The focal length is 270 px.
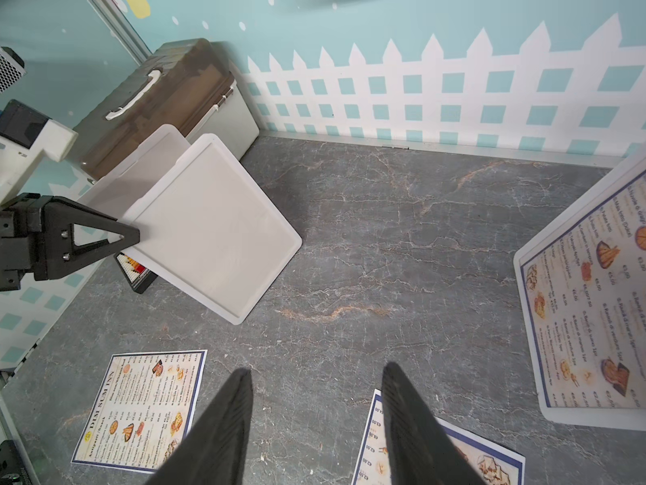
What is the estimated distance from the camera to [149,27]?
60.0 cm

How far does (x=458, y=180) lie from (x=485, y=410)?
11.71 inches

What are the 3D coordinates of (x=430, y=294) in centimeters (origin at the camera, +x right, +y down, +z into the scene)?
(14.3, 6.4, 37.1)

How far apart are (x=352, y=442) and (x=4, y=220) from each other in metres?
0.39

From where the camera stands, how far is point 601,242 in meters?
0.23

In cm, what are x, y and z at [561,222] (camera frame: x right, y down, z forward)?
(23.6, -1.9, 27.7)

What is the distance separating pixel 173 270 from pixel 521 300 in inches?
17.08

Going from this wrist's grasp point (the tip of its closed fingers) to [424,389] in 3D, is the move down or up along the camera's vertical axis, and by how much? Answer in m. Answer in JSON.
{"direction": "down", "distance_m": 0.109}

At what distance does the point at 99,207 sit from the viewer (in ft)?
1.18

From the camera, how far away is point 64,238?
255 millimetres

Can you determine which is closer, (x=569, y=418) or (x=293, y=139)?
(x=569, y=418)

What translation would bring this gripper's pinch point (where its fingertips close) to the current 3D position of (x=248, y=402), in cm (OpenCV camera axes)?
(-2.3, 0.4, -0.1)

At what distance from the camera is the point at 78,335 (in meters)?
0.54

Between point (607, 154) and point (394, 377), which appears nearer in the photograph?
point (394, 377)

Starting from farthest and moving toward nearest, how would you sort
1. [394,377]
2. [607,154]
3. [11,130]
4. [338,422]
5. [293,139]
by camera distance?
[293,139] → [607,154] → [338,422] → [11,130] → [394,377]

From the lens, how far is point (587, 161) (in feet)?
1.32

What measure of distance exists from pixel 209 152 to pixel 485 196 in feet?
1.30

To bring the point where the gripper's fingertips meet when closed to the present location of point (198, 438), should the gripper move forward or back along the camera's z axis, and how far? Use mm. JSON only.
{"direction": "back", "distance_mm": 30}

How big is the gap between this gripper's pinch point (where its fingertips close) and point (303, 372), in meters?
0.30

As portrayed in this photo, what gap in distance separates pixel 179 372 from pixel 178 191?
274 millimetres

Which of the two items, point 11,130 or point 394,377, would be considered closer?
point 394,377

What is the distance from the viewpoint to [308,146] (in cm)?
59.9

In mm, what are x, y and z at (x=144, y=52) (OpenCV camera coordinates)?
(-451, -447, 653)

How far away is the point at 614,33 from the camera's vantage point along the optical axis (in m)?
0.31

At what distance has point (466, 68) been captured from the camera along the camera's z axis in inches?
15.68

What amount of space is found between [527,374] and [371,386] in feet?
0.55

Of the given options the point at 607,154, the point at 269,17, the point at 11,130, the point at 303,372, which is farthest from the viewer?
the point at 269,17
